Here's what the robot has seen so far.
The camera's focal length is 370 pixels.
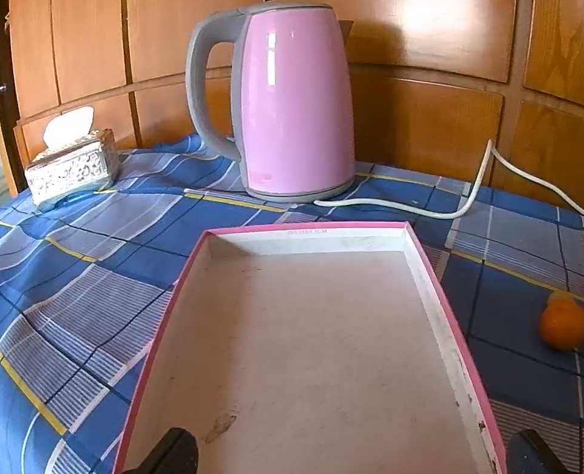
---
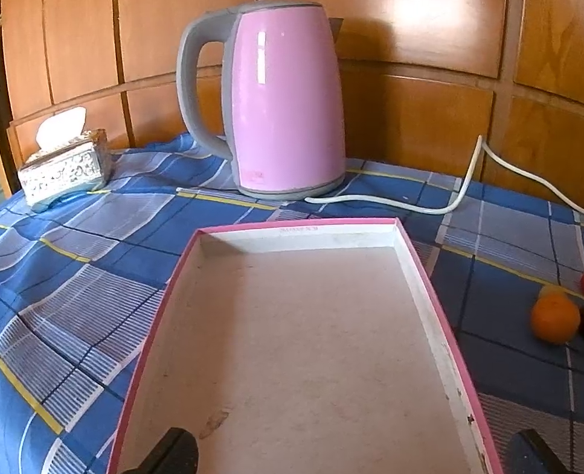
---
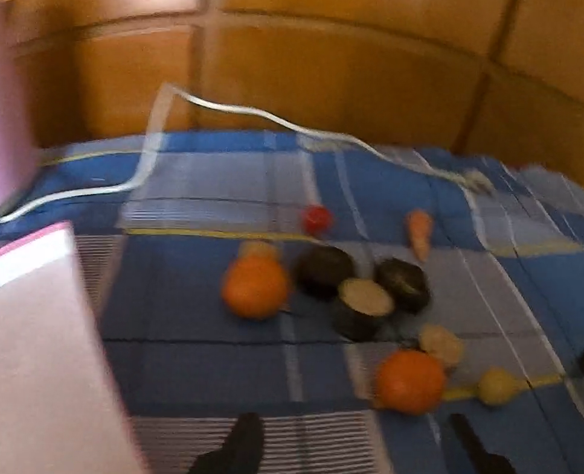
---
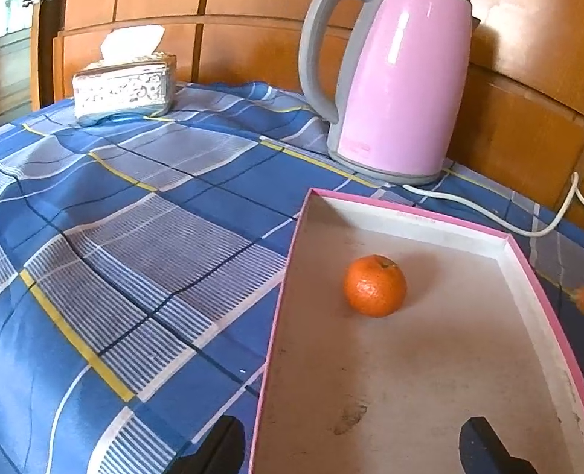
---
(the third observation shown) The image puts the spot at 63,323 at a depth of 21.2 cm.
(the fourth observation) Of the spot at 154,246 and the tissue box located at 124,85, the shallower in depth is the spot at 154,246.
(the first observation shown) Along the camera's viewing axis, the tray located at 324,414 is 19.3 cm out.
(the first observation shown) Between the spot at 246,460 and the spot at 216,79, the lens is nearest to the spot at 246,460.
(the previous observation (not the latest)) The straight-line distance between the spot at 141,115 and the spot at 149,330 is 34.8 cm.
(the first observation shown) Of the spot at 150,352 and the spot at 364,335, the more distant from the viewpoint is the spot at 364,335.
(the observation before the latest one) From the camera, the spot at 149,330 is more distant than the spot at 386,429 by 3.9 cm.
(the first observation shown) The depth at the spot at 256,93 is 39.9 cm.
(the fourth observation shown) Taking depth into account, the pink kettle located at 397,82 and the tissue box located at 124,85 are 43.1 cm apart.
